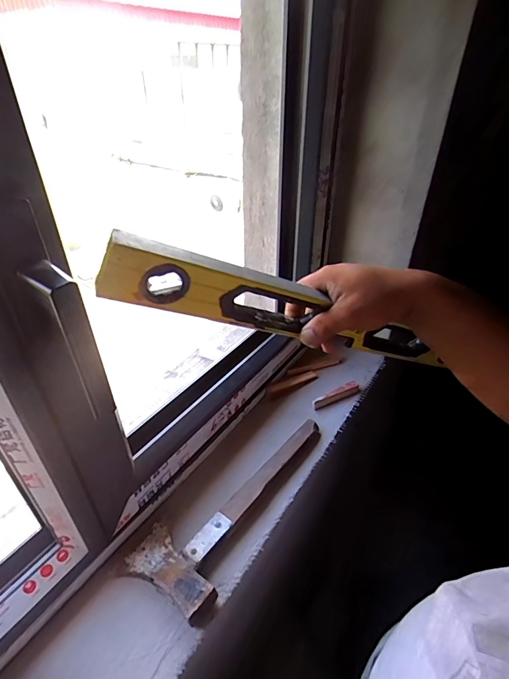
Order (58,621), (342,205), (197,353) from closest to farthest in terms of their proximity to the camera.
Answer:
(58,621)
(342,205)
(197,353)

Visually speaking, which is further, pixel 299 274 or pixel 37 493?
pixel 299 274

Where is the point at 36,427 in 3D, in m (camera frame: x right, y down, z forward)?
(-0.200, 0.080, 0.350)

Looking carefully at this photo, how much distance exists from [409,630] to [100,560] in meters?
0.372

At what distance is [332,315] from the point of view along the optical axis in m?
0.408

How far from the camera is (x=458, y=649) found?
13.38 inches

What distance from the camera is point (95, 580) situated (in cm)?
47.6

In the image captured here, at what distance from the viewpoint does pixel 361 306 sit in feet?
1.302

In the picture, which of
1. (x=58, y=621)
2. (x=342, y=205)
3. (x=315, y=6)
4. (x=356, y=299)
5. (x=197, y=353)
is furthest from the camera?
(x=197, y=353)

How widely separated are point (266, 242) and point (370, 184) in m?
0.284

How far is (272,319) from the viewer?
1.394ft

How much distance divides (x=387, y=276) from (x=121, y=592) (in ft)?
1.605

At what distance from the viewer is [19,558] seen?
0.448 metres

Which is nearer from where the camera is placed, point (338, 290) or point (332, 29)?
point (338, 290)

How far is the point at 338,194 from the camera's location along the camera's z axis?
0.682 m

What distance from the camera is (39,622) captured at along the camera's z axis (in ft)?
1.423

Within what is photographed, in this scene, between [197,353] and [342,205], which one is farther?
[197,353]

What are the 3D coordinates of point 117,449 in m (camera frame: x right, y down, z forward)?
(-0.163, 0.131, 0.455)

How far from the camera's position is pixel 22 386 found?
328 mm

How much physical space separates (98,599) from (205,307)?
1.260ft

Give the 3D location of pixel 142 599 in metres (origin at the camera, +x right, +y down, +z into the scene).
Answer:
(-0.137, 0.317, 0.467)

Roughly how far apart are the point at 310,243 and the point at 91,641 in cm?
65.6

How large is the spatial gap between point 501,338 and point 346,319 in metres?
0.172
